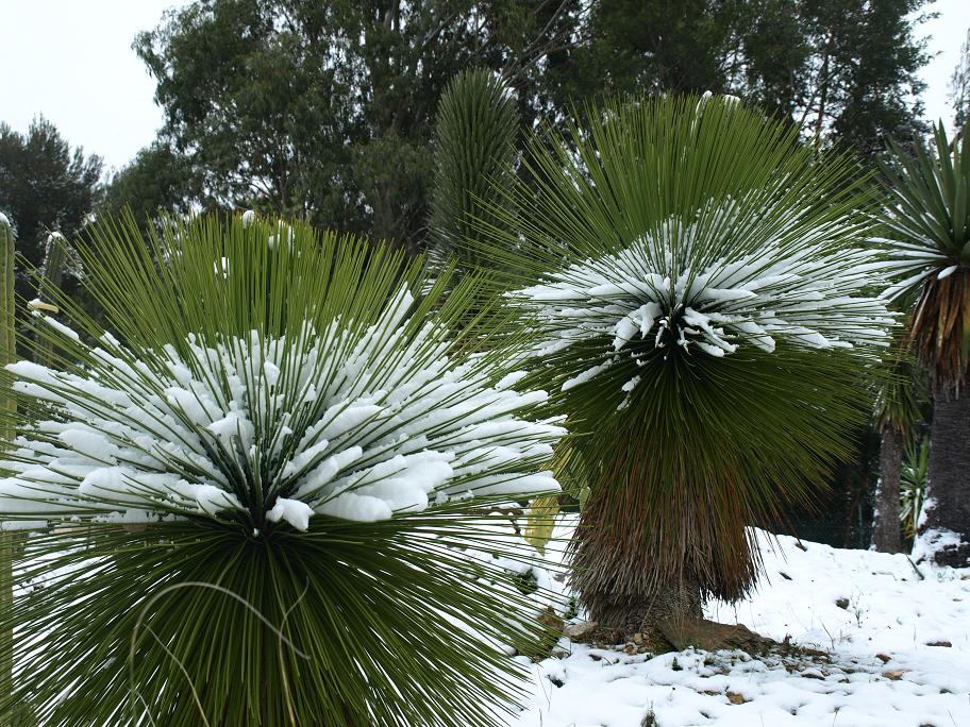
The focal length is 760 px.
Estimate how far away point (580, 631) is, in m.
4.16
